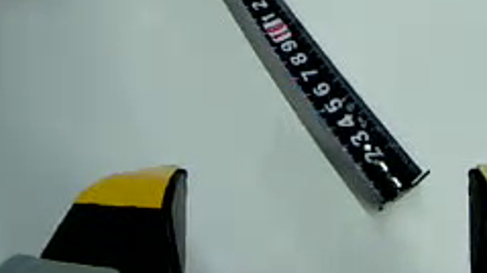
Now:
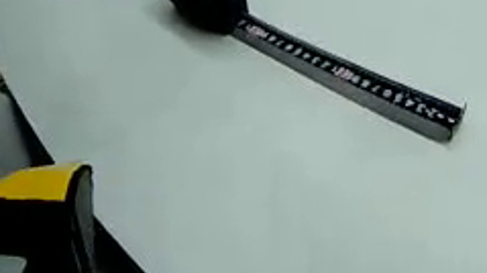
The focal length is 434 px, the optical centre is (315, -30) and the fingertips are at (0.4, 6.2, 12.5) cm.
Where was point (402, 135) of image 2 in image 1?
[323, 168]
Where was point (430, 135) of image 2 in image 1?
[356, 192]
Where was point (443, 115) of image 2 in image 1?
[388, 167]
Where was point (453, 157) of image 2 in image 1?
[380, 239]
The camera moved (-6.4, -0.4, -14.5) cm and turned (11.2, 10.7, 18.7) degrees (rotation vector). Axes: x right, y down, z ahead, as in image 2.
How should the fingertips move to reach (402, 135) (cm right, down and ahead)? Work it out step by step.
Match in image 1: (323, 168)
Lens distortion: large, but it has little effect on this depth
Corrected for the turn = (323, 168) rotated by (-11.2, -10.7, -18.7) degrees = (325, 279)
Parallax in y = 279 − 135 = 144 px
Pixels from centre = 279 − (-30) = 309 px
Depth = (focal length × move down − pixels from centre × move ahead) / parallax = (434 × (-0.4) − 309 × (-14.5)) / 144 = (-173.6 − (-4480.5)) / 144 = 4306.9 / 144 = 29.9 cm
Right of the camera ≈ 6.4 cm
Down from the camera ≈ 12.2 cm
Offset = (right, down, depth) − fingertips = (6.4, 12.2, 29.9) − (0.4, 6.2, 12.5) = (6.0, 6.0, 17.4) cm
Between the fingers? no
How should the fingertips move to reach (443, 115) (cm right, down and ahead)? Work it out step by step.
Match in image 1: (388, 167)
Lens distortion: large, but it has little effect on this depth
Corrected for the turn = (388, 167) rotated by (-11.2, -10.7, -18.7) degrees = (389, 247)
Parallax in y = 247 − 115 = 132 px
Pixels from centre = 247 − (-30) = 277 px
Depth = (focal length × move down − pixels from centre × move ahead) / parallax = (434 × (-0.4) − 277 × (-14.5)) / 132 = (-173.6 − (-4016.5)) / 132 = 3842.9 / 132 = 29.1 cm
Right of the camera ≈ 9.2 cm
Down from the camera ≈ 10.5 cm
Offset = (right, down, depth) − fingertips = (9.2, 10.5, 29.1) − (0.4, 6.2, 12.5) = (8.8, 4.3, 16.6) cm
Between the fingers? no
